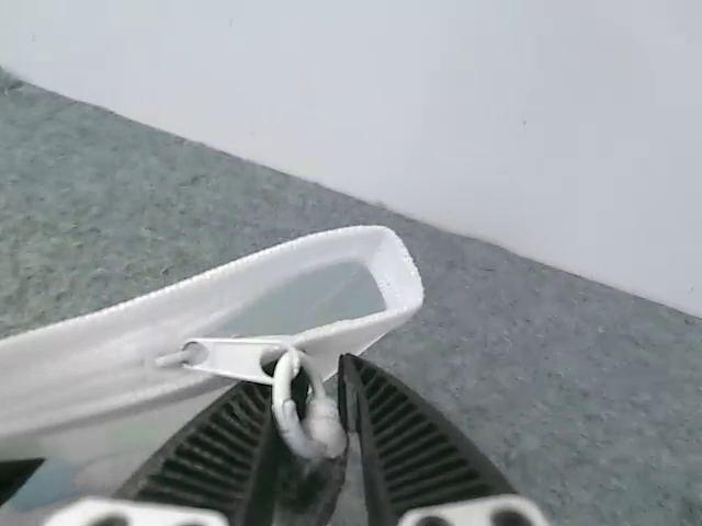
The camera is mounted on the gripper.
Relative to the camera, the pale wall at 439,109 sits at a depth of 43.4 cm.
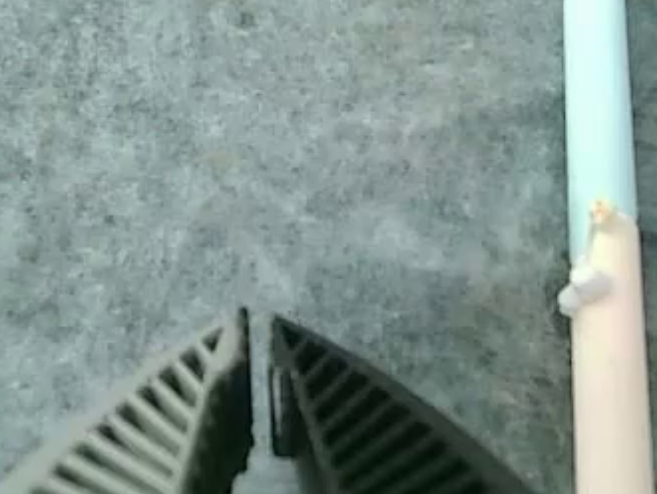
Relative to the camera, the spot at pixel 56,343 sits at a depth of 15.7 cm.
